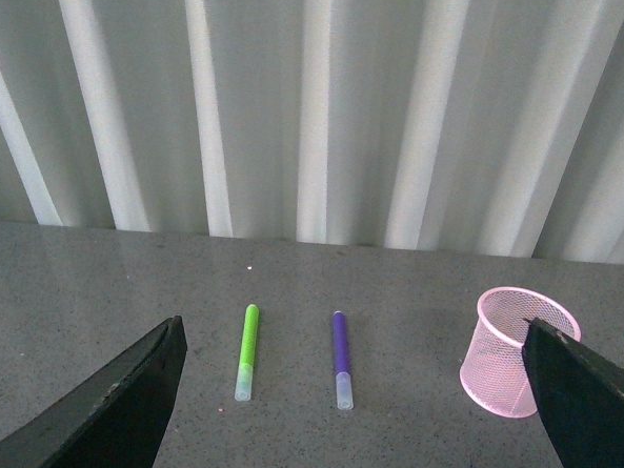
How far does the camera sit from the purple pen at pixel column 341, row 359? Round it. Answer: The range from the camera to the purple pen at pixel column 341, row 359 is 45 cm.
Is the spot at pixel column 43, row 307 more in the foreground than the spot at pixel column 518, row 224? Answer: Yes.
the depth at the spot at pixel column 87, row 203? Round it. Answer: The distance between the lens and the spot at pixel column 87, row 203 is 71 cm.
